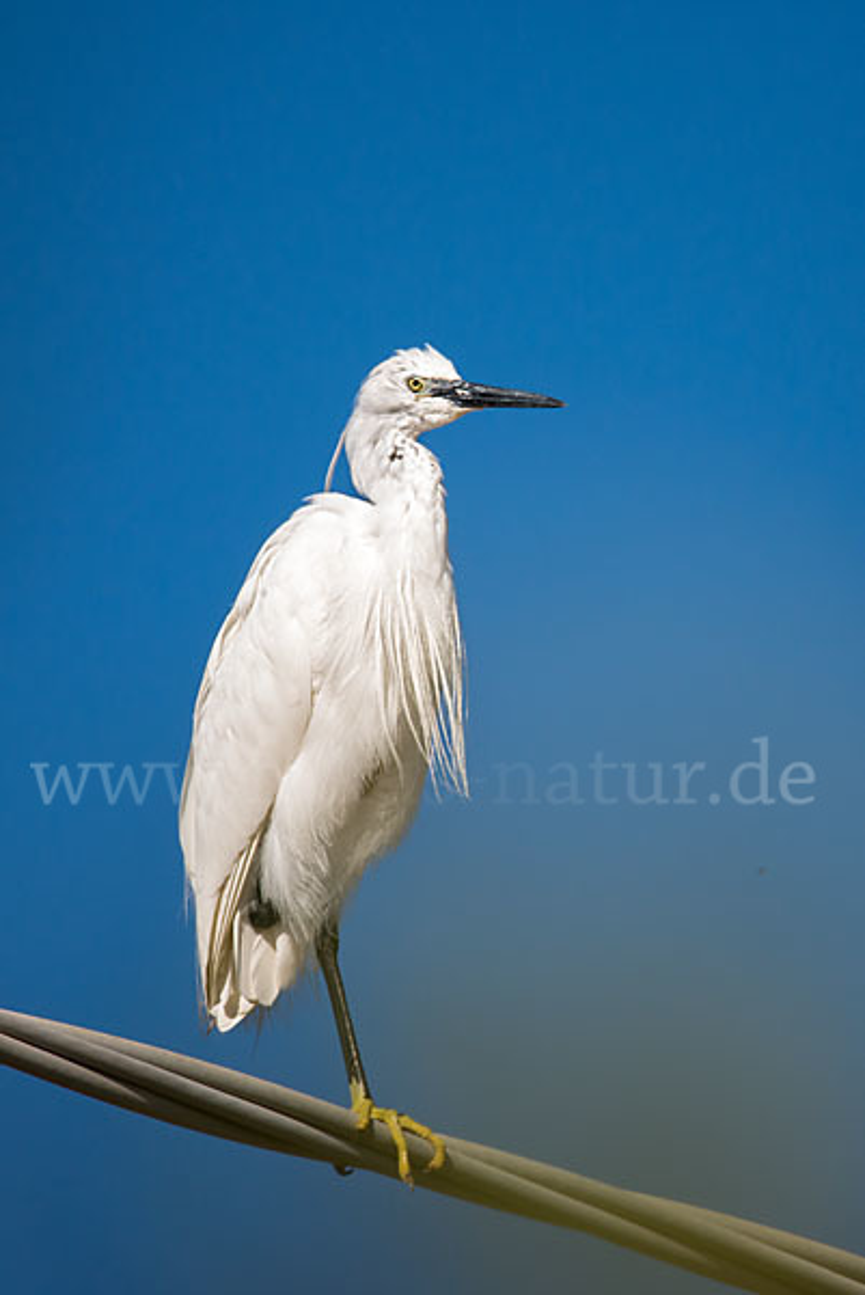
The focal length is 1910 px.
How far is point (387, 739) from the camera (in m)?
1.14
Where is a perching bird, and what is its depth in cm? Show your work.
Position in the image: (331, 709)
Edges: (240, 1019), (415, 352)
Span in the image = √((415 − 240)² + (1019 − 352)²) = 690 px
Actual span ≈ 42.0 cm
Depth = focal length × actual span ÷ span in the image = 1910 × 42.0 ÷ 690 = 116.3 cm
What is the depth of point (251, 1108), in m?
0.84
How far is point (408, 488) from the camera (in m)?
1.17
